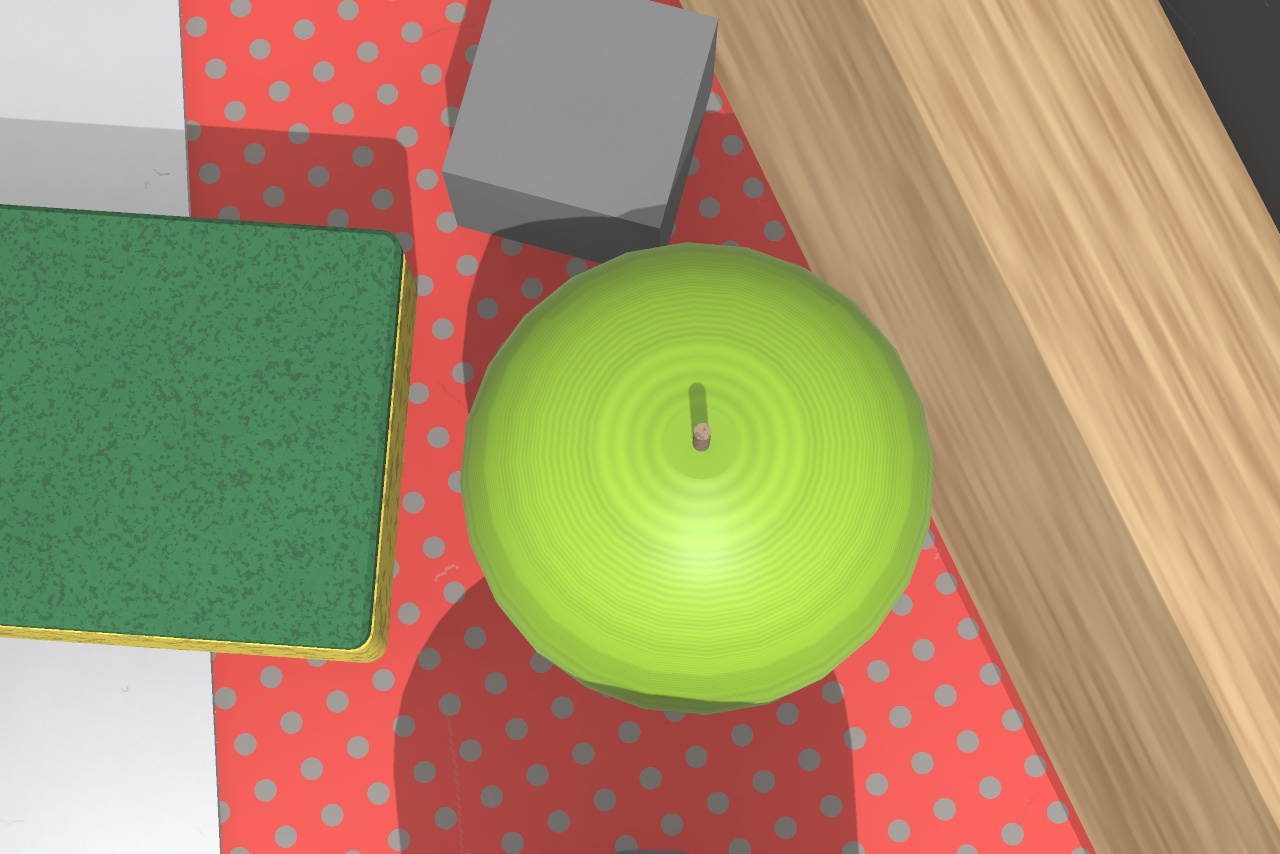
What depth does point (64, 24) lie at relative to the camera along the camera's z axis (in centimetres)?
46.3

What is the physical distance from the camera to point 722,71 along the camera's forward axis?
1.165m

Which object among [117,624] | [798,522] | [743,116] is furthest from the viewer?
[743,116]

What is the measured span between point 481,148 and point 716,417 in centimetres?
7.0

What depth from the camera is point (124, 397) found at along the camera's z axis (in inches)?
16.44

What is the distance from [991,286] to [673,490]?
2.571 ft

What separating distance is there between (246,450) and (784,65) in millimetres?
777

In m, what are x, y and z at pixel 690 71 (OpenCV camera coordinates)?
(0.008, -0.058, 0.426)

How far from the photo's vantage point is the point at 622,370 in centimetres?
38.7

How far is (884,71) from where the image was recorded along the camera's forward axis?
1164 mm

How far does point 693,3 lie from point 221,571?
2.595 ft

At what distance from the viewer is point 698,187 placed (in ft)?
1.509

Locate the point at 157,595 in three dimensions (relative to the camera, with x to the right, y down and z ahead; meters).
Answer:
(-0.076, 0.026, 0.412)

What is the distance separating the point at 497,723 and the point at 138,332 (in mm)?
90

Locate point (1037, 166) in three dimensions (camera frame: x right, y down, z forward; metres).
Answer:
(0.175, -0.115, 1.157)

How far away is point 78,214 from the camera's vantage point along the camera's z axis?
0.423 metres

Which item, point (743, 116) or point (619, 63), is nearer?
point (619, 63)

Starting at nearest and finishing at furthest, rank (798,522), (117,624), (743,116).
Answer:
(798,522), (117,624), (743,116)

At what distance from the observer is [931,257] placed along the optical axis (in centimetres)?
115.0

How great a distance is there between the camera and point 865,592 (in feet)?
1.296

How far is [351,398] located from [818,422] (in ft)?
0.258

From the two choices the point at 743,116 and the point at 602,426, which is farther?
the point at 743,116

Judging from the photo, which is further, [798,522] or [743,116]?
[743,116]
